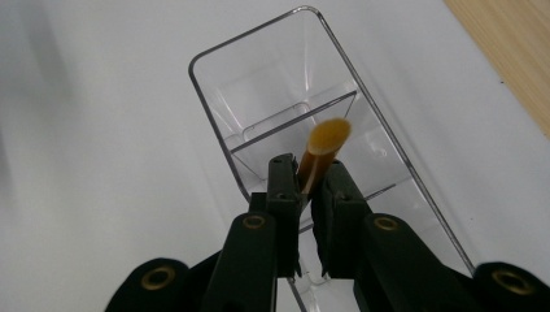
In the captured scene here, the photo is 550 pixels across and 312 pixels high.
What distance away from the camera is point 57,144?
231 millimetres

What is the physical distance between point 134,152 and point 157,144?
2.0 centimetres

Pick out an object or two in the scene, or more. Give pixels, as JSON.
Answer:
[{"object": "slim brush", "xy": [322, 152]}]

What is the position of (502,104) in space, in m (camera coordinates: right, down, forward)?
(0.170, -0.038, 0.209)

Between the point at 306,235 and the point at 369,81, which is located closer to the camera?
the point at 306,235

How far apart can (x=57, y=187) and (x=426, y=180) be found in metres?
0.283

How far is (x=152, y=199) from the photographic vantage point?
0.213m

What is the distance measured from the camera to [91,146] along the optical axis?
228 mm

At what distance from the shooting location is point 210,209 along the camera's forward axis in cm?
20.7

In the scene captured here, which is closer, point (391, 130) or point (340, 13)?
point (391, 130)

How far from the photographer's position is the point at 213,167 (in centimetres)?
21.4

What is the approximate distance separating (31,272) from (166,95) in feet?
0.548

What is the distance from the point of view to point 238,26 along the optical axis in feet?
0.785

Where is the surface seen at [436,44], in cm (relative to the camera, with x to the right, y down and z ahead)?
(12.8, -8.8, 22.2)

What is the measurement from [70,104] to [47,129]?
0.028 meters

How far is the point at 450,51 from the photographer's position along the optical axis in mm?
220

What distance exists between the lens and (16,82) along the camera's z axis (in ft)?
0.813

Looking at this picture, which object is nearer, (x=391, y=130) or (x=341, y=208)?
(x=341, y=208)
